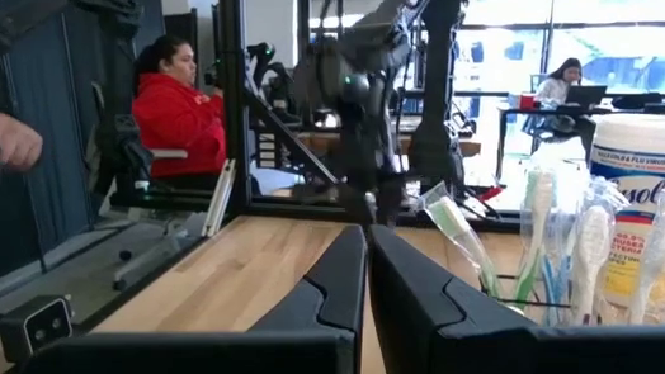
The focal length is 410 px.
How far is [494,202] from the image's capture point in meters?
0.759

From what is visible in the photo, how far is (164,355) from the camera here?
0.111ft

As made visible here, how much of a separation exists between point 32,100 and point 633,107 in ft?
14.996

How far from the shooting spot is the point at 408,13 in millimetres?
495

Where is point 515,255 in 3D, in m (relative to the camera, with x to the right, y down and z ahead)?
(0.269, 0.100, 0.606)

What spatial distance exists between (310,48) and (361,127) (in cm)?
9.8

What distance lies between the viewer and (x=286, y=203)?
2.610 feet

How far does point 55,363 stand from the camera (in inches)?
1.34

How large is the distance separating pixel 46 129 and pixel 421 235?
2584mm

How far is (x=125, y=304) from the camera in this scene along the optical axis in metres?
0.473

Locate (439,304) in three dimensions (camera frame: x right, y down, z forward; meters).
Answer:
(0.017, 0.019, 0.066)

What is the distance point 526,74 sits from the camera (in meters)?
4.007

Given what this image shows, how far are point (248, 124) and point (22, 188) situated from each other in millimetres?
2234

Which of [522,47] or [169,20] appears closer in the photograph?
[169,20]

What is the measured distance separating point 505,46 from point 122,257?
378.3 cm

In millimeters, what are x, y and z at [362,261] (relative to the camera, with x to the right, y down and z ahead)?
(6, 15, 83)

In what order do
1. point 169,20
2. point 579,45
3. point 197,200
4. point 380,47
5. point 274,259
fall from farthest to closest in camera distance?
point 579,45 → point 169,20 → point 197,200 → point 274,259 → point 380,47

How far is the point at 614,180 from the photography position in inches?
17.55

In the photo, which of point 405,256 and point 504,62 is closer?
point 405,256

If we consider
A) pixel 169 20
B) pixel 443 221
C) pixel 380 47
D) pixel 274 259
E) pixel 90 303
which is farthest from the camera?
pixel 169 20

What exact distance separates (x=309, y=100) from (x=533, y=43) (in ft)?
13.943

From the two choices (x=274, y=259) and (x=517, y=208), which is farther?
(x=517, y=208)

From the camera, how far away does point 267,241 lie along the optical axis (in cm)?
65.2
